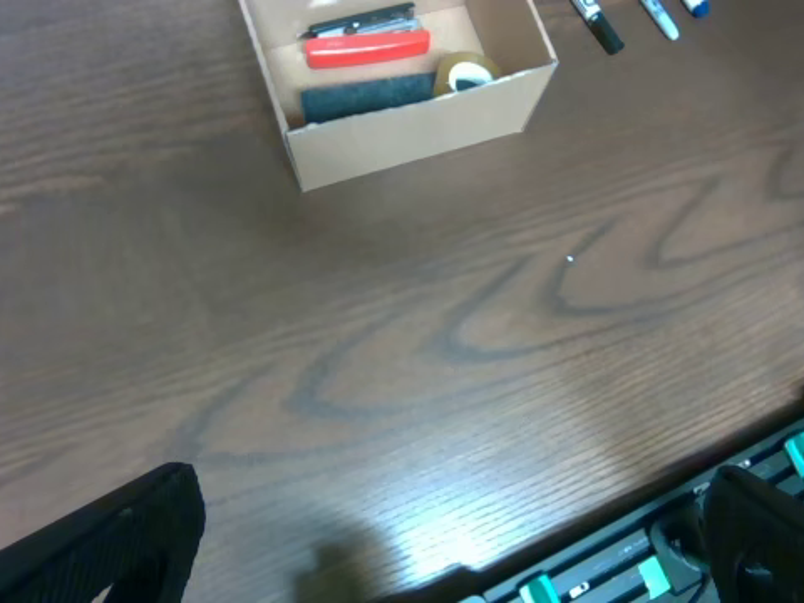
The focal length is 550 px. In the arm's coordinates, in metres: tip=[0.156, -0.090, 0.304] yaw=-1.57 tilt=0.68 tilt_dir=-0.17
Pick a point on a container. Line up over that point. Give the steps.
Container: pixel (412, 124)
Spot straight below the gripper: (386, 438)
Gap right in the image ≈ 0.009 m
Gap up in the image ≈ 0.213 m
Image right, in the arm's axes = (cos(yaw), sin(yaw)) = (cos(-1.57), sin(-1.57)) = (0.001, -1.000)
Image up, in the arm's axes = (-sin(yaw), cos(yaw)) = (1.000, 0.001)
Move = gap right × image right + gap up × image up = 0.009 × (0.001, -1.000) + 0.213 × (1.000, 0.001) = (0.213, -0.009) m
Goal = tip + move = (0.156, -0.090) + (0.213, -0.009) = (0.369, -0.099) m
Length of the move = √(0.213² + (-0.009)²) = 0.213 m
Lined up to begin with (within 0.02 m)? 0.213 ≥ 0.02, so no
